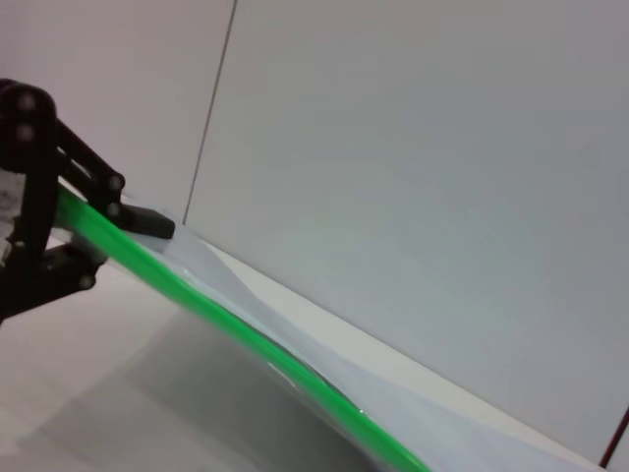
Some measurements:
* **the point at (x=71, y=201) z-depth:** 21.7 centimetres
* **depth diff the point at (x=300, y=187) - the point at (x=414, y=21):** 8.0 centimetres
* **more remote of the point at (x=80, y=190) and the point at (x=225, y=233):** the point at (x=225, y=233)
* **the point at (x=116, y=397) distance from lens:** 36.9 centimetres
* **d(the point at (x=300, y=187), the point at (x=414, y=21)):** 17.4 centimetres
